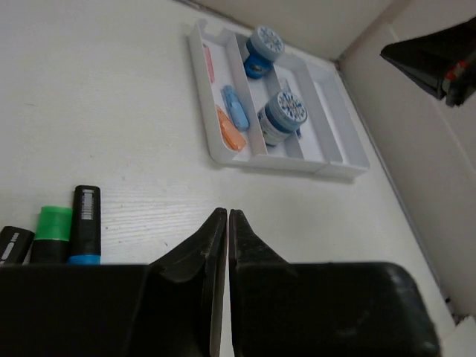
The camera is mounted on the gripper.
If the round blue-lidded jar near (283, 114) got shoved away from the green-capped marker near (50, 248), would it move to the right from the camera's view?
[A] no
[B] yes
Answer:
B
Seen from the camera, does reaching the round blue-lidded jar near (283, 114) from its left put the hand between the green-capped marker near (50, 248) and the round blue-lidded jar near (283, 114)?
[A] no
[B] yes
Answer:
B
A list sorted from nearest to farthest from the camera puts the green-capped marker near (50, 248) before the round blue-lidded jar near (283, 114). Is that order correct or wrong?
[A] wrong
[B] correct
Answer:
B
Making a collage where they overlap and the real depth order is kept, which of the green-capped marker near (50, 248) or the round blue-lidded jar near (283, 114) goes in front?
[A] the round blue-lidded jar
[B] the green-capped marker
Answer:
B
